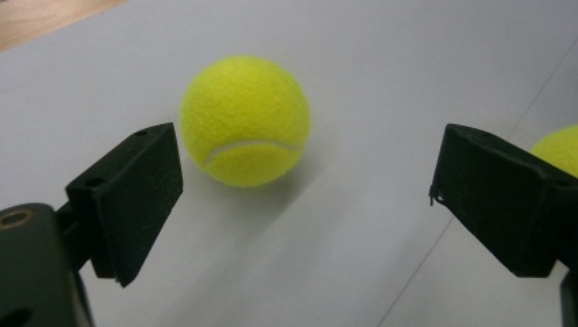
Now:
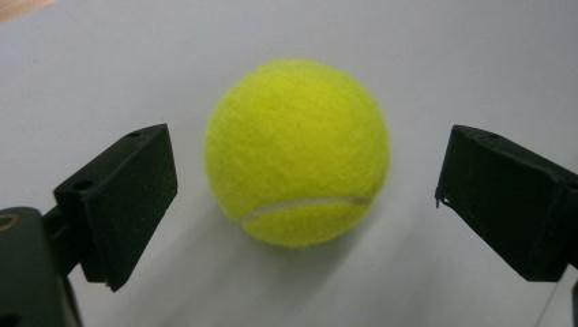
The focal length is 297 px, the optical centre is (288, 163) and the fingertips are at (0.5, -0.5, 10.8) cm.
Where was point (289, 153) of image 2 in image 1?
[230, 110]
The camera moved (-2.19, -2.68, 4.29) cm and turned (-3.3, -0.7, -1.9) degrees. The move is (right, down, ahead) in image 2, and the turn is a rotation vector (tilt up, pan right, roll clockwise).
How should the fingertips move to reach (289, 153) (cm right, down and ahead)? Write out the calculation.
In image 1: (230, 110)
Lens distortion: small
Corrected for the turn = (230, 110) rotated by (3.3, 0.7, 1.9) degrees = (235, 90)
Parallax in y = 90 - 153 = -63 px
Pixels from centre = 90 - 163 = -73 px
Depth = (focal length × move down - pixels from centre × move ahead) / parallax = (297 × (-2.68) - (-73) × 4.29) / (-63) = (-795.96 - (-313.17)) / (-63) = -482.79 / (-63) = 7.7 cm
Right of the camera = (x - centre x) × depth / focal length = (289 - 288) × 7.7 / 297 = 0.0 cm
Down from the camera = (y - centre y) × depth / focal length = (153 - 163) × 7.7 / 297 = -0.3 cm
Offset = (right, down, depth) - fingertips = (0.0, -0.3, 7.7) - (0.5, -0.5, 10.8) = (-0.5, 0.2, -3.1) cm
Between the fingers? maybe
